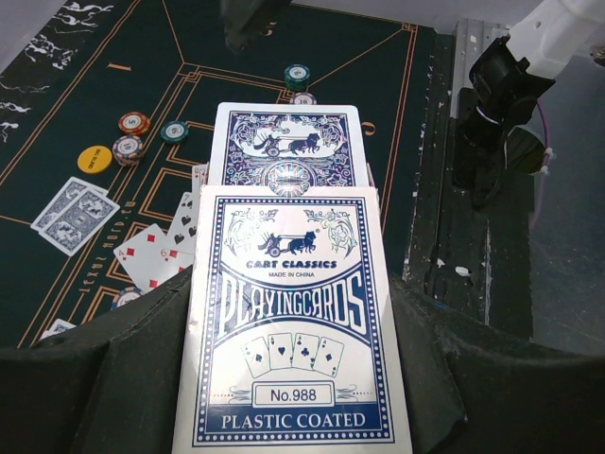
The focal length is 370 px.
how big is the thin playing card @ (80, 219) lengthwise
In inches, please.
3.4 inches
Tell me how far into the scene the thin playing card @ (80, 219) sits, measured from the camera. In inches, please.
19.2 inches
